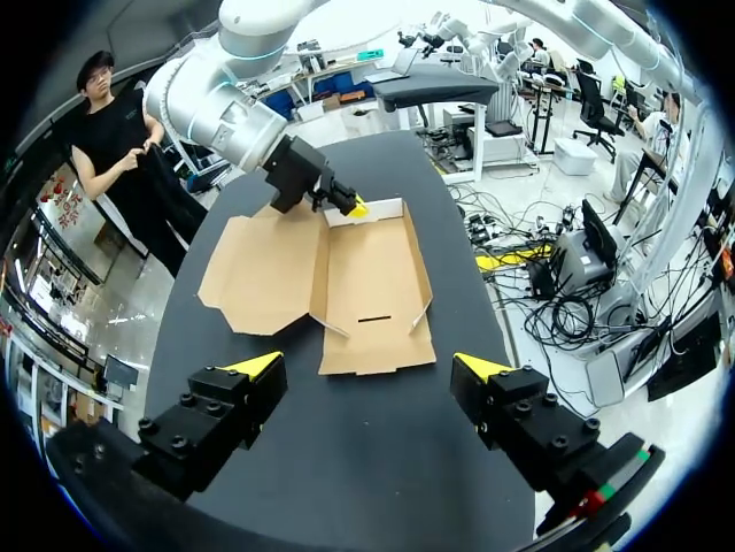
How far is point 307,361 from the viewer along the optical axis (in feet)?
1.003

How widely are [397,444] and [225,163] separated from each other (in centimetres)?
158.8

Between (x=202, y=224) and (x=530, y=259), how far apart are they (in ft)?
4.543

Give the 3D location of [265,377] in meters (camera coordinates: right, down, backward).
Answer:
(-0.043, 0.045, -0.088)

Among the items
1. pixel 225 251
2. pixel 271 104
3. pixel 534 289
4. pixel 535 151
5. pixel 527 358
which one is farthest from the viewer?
pixel 271 104

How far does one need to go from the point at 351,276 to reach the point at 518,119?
215.3 cm

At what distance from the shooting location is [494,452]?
7.37 inches

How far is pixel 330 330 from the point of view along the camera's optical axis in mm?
325

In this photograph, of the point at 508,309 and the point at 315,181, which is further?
the point at 508,309

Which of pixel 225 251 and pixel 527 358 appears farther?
pixel 527 358

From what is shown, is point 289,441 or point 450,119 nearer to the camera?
point 289,441

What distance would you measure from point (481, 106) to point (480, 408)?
1588 millimetres

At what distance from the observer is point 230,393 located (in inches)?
2.43

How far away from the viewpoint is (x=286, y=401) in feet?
0.905

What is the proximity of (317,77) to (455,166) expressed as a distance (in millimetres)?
3289

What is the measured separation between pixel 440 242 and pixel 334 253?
0.575 feet

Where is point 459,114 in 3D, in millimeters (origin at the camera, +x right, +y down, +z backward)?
(790, -1356, -1696)

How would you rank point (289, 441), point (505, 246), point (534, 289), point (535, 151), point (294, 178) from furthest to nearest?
point (535, 151), point (505, 246), point (534, 289), point (294, 178), point (289, 441)

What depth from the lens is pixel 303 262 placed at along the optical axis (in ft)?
1.140

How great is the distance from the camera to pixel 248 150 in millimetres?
259

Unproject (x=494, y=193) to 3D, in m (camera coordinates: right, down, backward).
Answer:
(0.889, -0.541, -1.505)

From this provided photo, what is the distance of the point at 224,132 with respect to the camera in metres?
0.234

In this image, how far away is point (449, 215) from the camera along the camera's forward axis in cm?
40.4
